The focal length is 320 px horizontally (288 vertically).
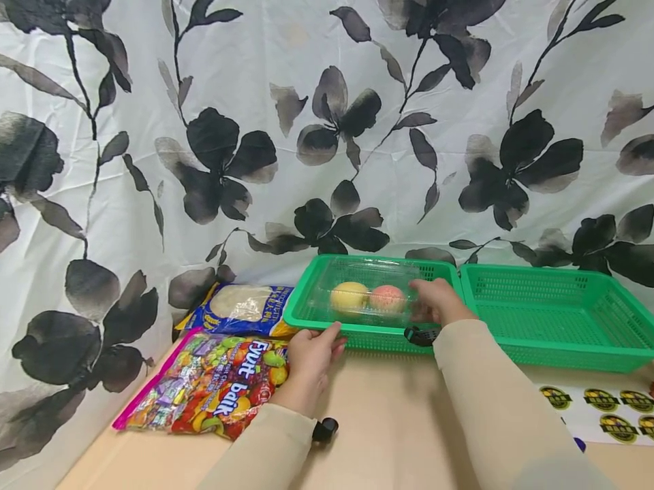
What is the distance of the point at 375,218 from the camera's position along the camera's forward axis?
715mm

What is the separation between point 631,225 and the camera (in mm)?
570

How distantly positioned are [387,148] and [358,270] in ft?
1.114

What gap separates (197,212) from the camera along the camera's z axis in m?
0.663

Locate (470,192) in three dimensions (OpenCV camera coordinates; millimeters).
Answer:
(296, -122, 627)

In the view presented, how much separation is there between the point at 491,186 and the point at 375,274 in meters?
0.349

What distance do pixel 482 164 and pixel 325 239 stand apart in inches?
15.54

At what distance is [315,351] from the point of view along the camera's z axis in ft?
1.675

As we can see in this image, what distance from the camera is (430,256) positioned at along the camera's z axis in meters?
0.747

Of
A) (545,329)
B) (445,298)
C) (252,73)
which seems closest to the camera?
(445,298)

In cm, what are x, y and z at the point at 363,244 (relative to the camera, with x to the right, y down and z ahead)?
(8.8, 0.0, 76.9)

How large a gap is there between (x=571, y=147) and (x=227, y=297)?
79.2 centimetres

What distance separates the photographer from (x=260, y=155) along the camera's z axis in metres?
0.658

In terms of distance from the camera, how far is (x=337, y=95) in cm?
53.3

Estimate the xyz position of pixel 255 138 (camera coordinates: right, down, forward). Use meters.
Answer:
(-0.136, -0.229, 0.640)

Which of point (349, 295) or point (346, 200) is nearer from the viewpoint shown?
point (349, 295)

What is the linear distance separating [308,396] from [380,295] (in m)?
0.251

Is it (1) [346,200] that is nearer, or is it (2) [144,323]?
(2) [144,323]

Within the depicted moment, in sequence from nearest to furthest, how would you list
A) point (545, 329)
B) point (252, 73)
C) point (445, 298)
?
point (445, 298) < point (252, 73) < point (545, 329)

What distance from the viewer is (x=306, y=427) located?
1.388 ft

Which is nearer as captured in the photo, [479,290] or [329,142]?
[329,142]

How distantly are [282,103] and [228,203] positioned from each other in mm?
258

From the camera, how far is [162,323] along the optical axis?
2.214ft
